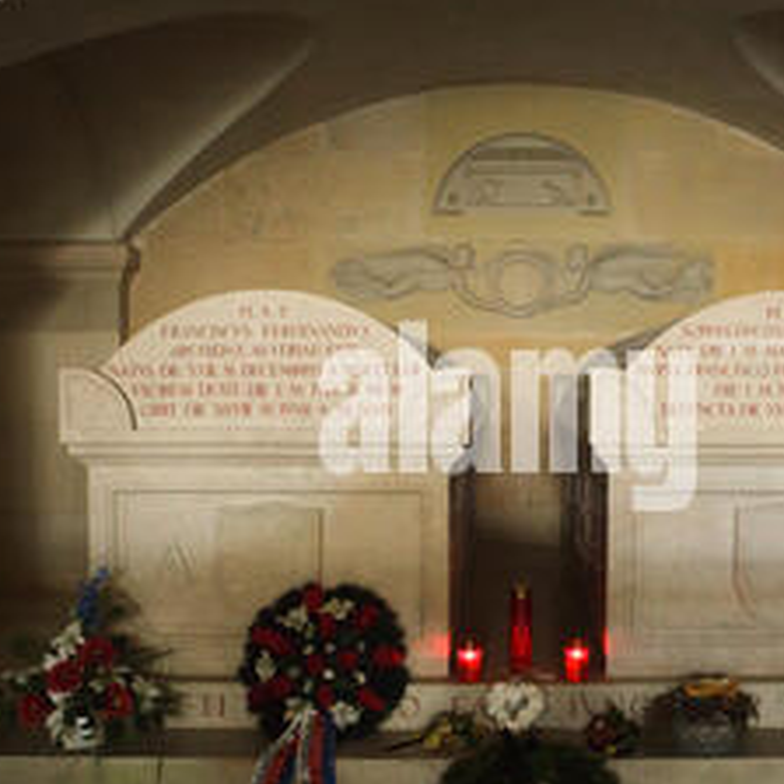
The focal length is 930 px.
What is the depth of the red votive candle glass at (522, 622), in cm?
420.7
